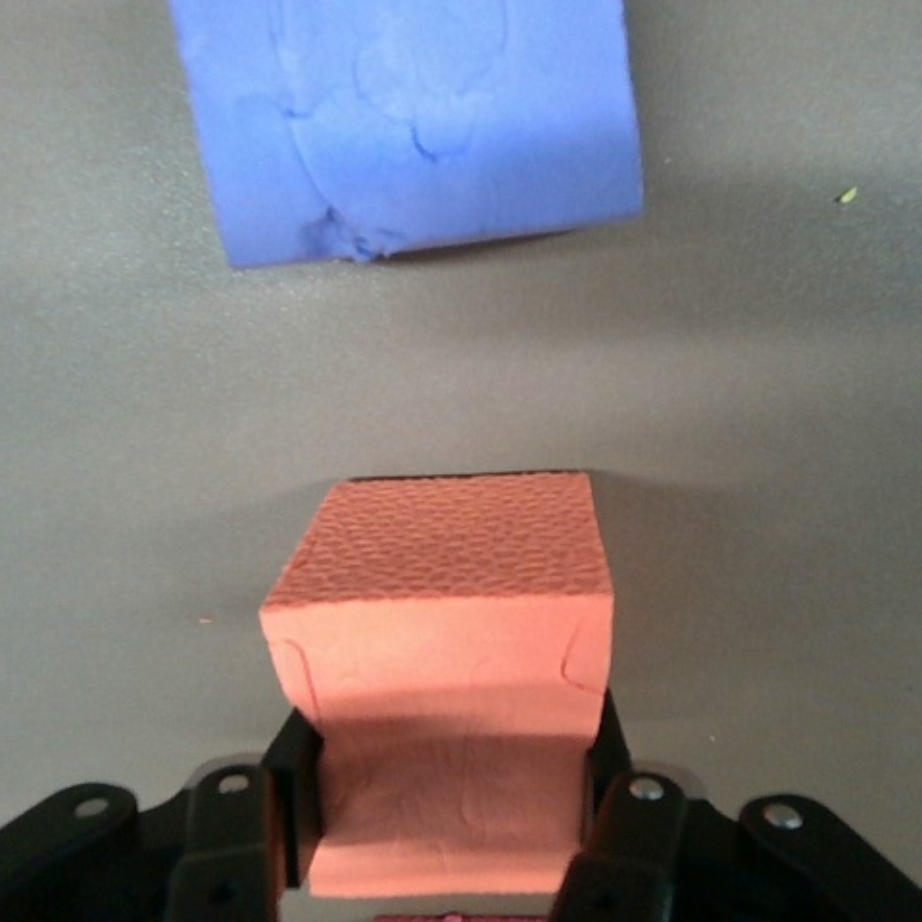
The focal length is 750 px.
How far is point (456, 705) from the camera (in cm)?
12.9
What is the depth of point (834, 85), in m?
0.151
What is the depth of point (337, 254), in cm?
10.8
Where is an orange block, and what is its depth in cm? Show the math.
Pixel: (436, 613)
Opposite edges: (282, 688), (605, 681)
Apparent size = sqrt((605 - 282)^2 + (688 - 681)^2) = 323 px
Real size: about 5.5 cm
Depth = focal length * real size / apparent size = 750 * 5.5 / 323 = 12.8 cm
